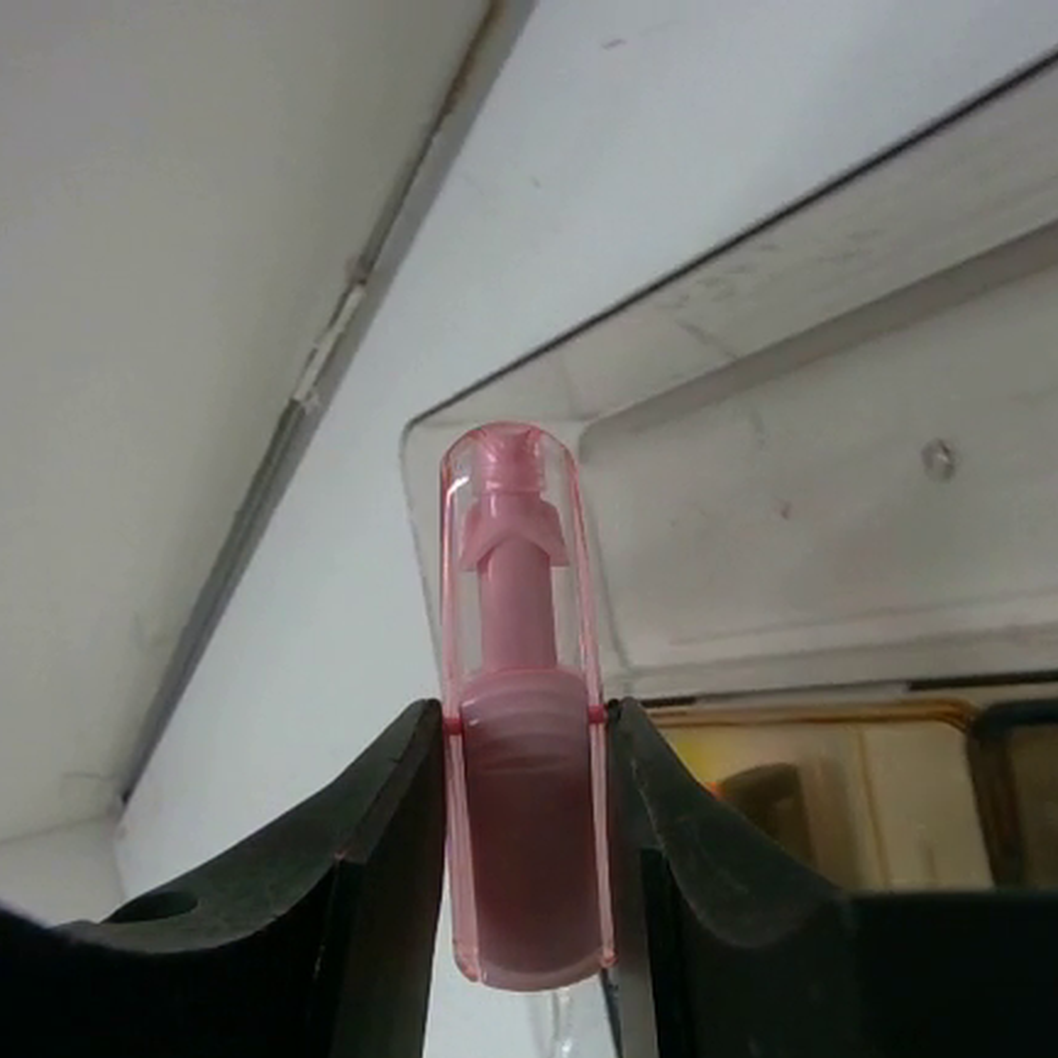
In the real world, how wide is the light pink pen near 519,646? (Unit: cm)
2.3 centimeters
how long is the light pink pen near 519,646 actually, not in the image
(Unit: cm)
close to 8.4 centimeters
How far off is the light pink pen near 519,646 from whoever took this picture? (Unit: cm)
It's roughly 14.5 centimeters from the lens.
